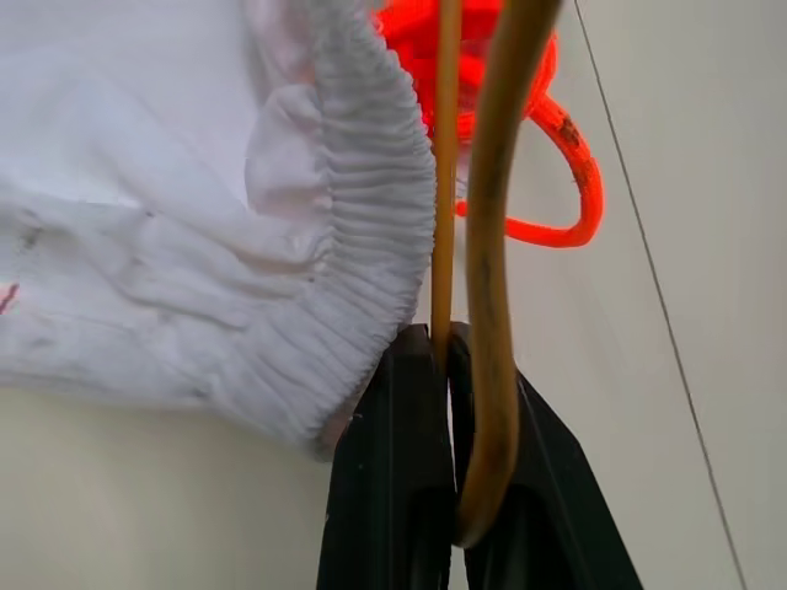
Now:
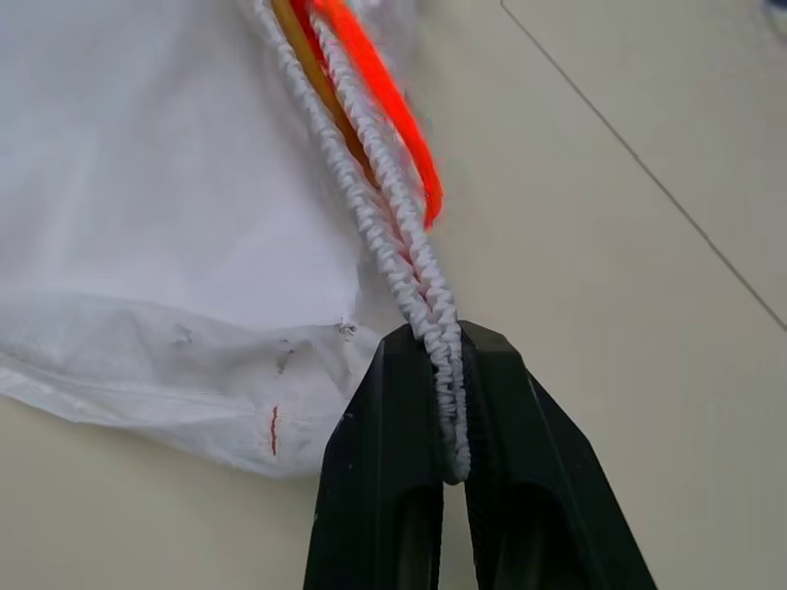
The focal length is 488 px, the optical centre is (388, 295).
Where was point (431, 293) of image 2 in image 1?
moved
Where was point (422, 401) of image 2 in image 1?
on the gripper
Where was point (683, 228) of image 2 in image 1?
[646, 351]
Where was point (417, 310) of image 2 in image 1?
moved
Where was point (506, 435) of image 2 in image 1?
on the gripper
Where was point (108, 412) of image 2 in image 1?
out of view
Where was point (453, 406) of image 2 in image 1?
moved
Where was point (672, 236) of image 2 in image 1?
[632, 359]
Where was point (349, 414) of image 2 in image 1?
on the gripper
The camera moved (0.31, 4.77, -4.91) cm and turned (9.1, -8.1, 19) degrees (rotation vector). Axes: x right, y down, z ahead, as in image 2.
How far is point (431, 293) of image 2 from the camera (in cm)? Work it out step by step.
Match in image 1: it moved, so can't triangulate
Estimated depth ≈ 8.1 cm
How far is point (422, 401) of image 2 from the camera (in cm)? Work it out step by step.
Match in image 1: it moves with the camera, so can't triangulate
Estimated depth ≈ 6.6 cm
